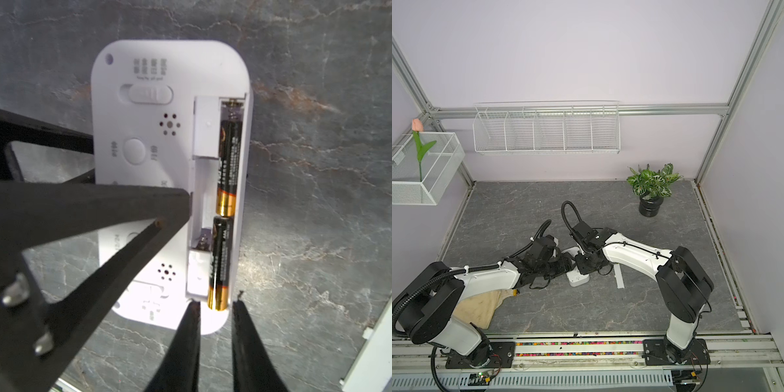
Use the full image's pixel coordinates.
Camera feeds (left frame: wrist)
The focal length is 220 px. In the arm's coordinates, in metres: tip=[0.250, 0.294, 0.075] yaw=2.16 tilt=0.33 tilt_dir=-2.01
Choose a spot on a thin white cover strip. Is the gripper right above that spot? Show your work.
Thin white cover strip: at (390, 332)
Spot straight below the gripper: (230, 249)
Gap right in the picture ≈ 0.107 m
Gap up in the picture ≈ -0.045 m
Picture right, in the arm's axes = (cos(yaw), sin(yaw)) = (cos(2.16), sin(2.16)) = (-0.556, 0.831)
Picture up, in the arm's axes = (-sin(yaw), cos(yaw)) = (-0.831, -0.556)
Move = gap right · picture right + gap up · picture up = 0.107 · (-0.556, 0.831) + (-0.045) · (-0.831, -0.556) = (-0.022, 0.114) m
Goal = tip + move = (0.250, 0.294) + (-0.022, 0.114) = (0.228, 0.408) m
Distance to move = √((-0.022)² + 0.114²) = 0.116 m
Lined up (within 0.02 m)? 0.116 ≥ 0.02, so no
